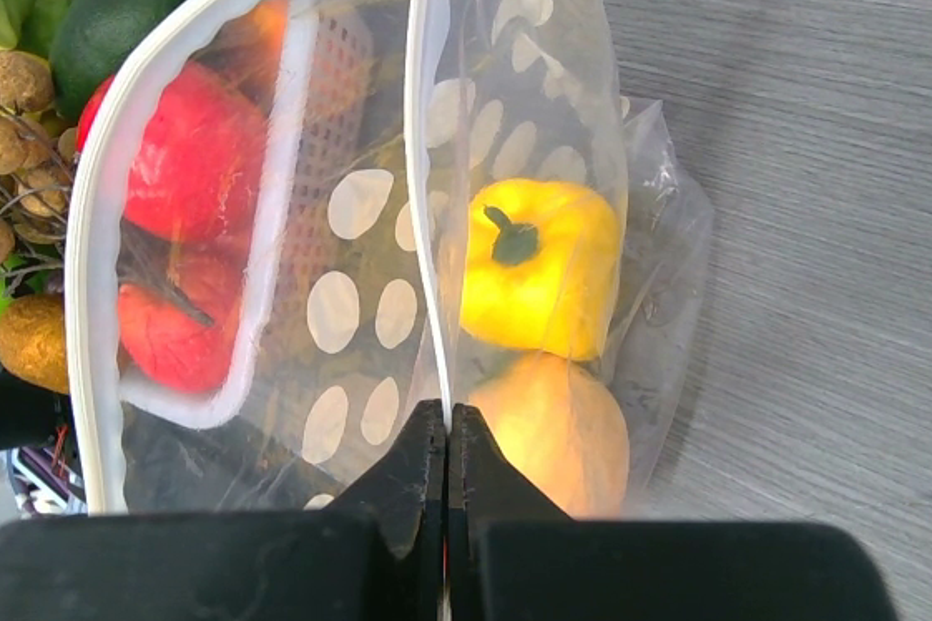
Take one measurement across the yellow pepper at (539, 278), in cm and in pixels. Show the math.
Real size ~ 6.7 cm
Edges: (532, 348), (550, 183)
Size in pixels = sqrt((550 - 532)**2 + (348 - 183)**2) = 166 px
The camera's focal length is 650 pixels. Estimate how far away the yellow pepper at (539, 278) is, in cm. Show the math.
Depth = focal length * real size / size in pixels = 650 * 6.7 / 166 = 26.2 cm
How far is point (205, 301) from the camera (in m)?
0.287
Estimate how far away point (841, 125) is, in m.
0.280
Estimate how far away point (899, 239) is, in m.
0.272
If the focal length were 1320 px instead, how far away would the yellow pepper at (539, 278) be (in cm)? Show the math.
Depth = focal length * real size / size in pixels = 1320 * 6.7 / 166 = 53.3 cm
